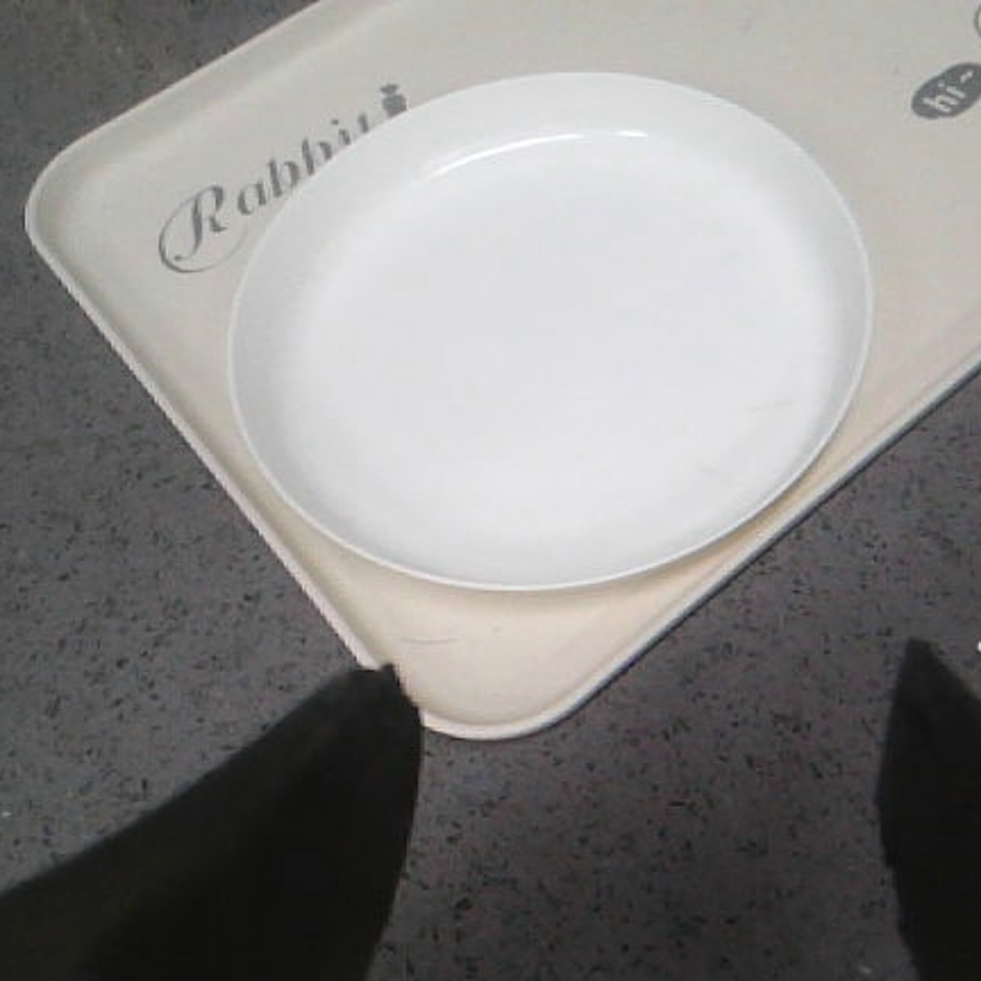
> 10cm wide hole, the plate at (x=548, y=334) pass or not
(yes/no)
no
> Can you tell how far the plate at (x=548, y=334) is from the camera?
I'd estimate 33.6cm.
